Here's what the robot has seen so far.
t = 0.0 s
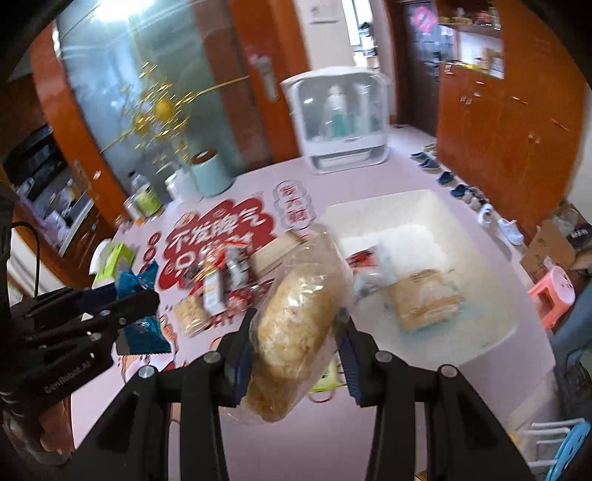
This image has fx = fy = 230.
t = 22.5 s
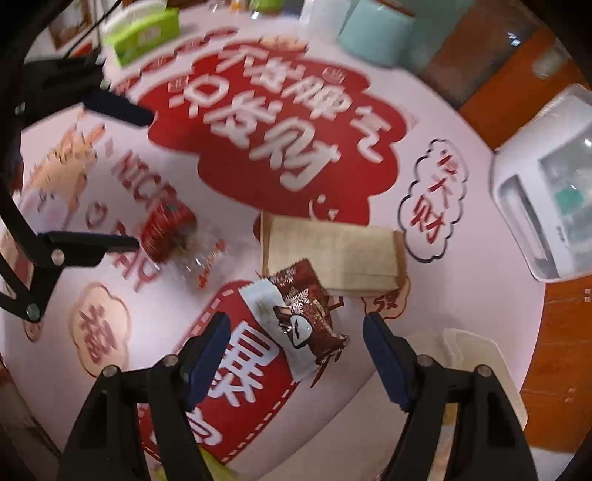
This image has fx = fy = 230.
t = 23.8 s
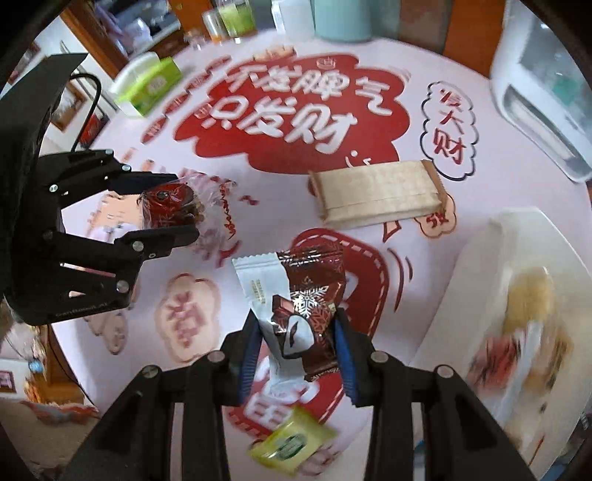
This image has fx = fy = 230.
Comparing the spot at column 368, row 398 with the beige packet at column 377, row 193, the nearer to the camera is the spot at column 368, row 398.
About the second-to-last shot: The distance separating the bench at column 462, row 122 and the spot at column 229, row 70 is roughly 42 centimetres.
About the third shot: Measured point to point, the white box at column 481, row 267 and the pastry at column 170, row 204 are 29 centimetres apart.
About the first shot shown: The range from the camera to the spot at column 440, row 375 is 6 centimetres.
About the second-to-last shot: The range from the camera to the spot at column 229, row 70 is 22 centimetres.
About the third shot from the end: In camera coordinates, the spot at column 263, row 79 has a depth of 54 centimetres.
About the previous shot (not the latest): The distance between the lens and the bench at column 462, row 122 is 29 centimetres.
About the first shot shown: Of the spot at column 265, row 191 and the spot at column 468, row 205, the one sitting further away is the spot at column 468, row 205.
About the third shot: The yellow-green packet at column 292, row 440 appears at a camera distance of 16 centimetres.
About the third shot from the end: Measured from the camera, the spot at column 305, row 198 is 57 centimetres away.
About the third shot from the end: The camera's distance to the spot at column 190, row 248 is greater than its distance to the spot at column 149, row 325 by 40 centimetres.
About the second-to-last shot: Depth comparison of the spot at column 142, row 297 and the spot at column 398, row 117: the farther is the spot at column 398, row 117.
